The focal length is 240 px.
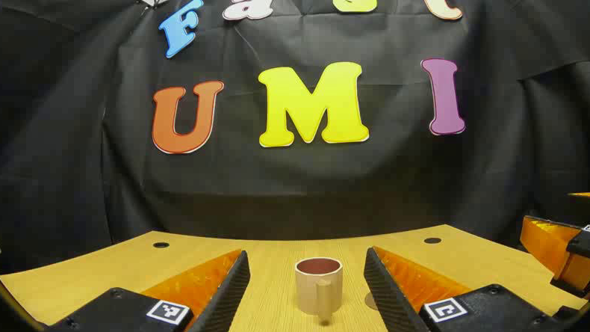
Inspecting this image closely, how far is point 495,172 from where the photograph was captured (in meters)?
0.60

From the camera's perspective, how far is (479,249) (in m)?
0.43

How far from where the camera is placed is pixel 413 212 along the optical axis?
28.49 inches

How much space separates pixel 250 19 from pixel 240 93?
1.161 ft

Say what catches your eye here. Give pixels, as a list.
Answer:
- desktop [81,273]

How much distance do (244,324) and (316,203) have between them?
50.1 cm

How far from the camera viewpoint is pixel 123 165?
2.326 feet

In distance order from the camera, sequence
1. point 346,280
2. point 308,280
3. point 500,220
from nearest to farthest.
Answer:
point 308,280, point 346,280, point 500,220

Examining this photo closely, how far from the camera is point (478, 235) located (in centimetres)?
62.1

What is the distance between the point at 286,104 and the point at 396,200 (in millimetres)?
506

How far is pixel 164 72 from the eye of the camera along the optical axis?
766 mm

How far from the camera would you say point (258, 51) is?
0.74m

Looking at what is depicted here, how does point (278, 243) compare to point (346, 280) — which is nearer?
point (346, 280)

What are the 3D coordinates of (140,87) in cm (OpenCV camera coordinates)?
(-60.7, -33.6, 74.2)

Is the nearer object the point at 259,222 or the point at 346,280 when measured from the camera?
the point at 346,280

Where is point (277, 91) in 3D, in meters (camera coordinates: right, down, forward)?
(-0.059, -0.272, 0.738)

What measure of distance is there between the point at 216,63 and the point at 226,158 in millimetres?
392

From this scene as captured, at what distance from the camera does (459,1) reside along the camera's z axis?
0.62m
